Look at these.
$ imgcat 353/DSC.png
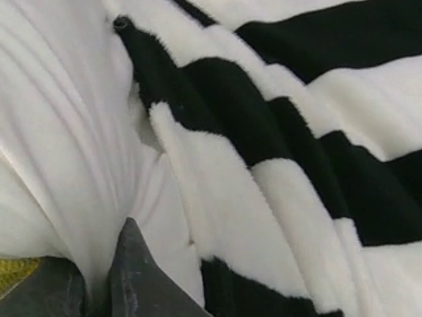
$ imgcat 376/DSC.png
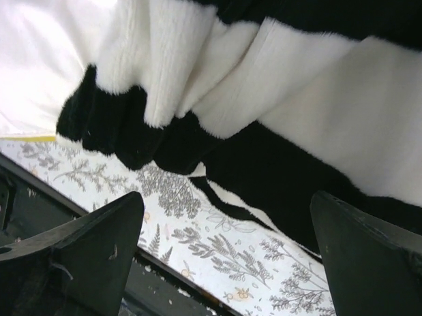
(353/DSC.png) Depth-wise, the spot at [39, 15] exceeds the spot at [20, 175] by 2.5 centimetres.
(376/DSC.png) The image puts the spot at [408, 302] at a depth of 6.6 centimetres.
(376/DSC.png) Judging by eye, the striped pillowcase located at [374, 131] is 13.4 centimetres from the camera.
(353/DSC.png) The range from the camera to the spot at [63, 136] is 11.3 centimetres.
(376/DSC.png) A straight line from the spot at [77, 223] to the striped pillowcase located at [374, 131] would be 13.1 centimetres long.
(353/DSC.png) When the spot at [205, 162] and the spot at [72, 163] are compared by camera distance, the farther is the spot at [205, 162].
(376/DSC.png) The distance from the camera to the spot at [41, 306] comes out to 7.1 centimetres.
